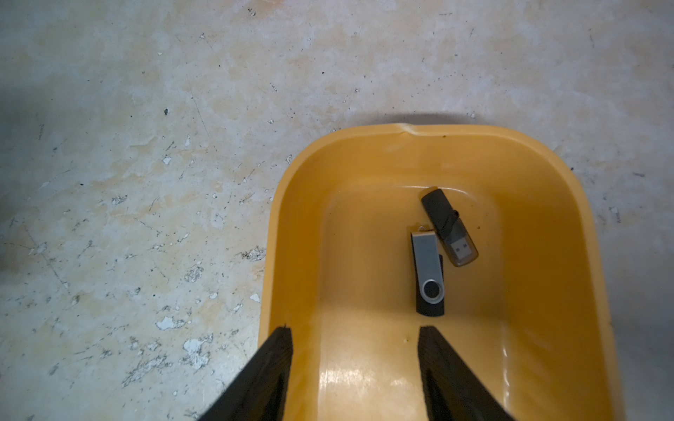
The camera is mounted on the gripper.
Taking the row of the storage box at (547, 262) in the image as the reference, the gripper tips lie below it.
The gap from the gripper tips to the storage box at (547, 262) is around 122 mm.
